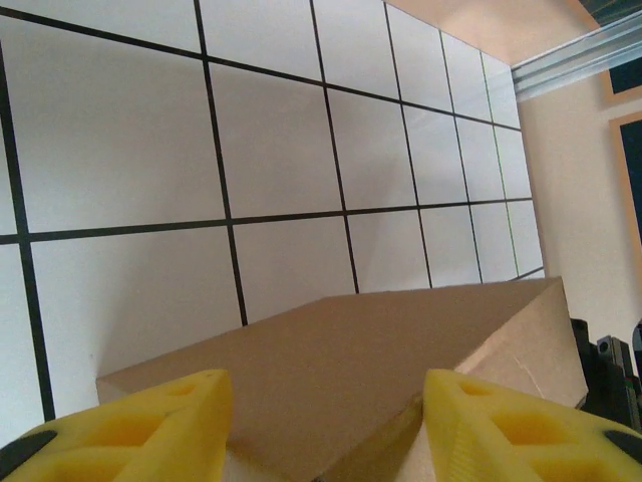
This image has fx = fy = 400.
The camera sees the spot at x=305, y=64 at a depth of 29.3 cm.
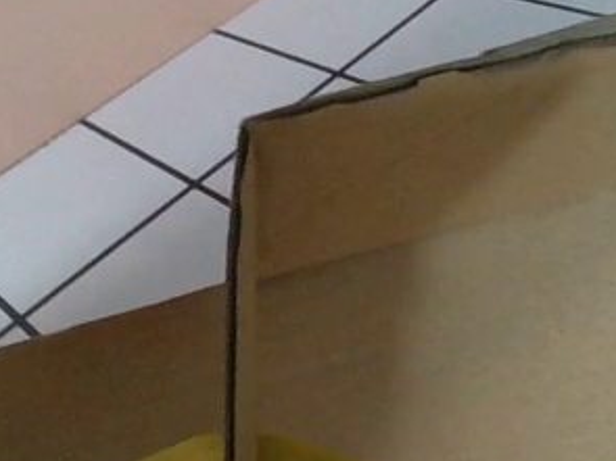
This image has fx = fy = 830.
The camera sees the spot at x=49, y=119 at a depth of 42.0 cm.
